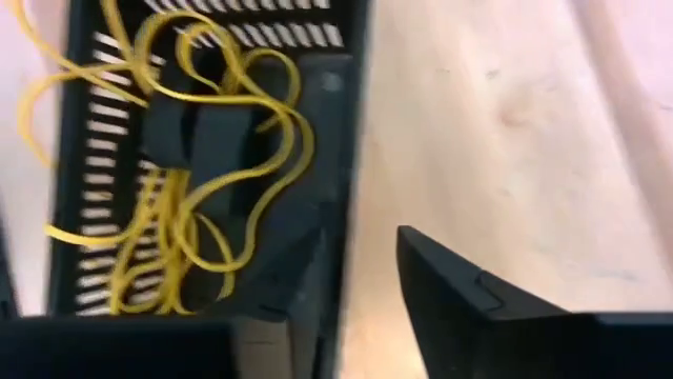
1. How far off is the surface at (525,20) from whoever took this picture, in m? Digits only.
0.151
2. Of the surface at (431,241) and the surface at (412,213), which has the smaller depth?
surface at (431,241)
3. Range to the surface at (637,131), in m? Digits only.
0.142
4. If I drew a straight line from the surface at (493,264) to the surface at (525,161), how long would it be, in m? Digits only.
0.049
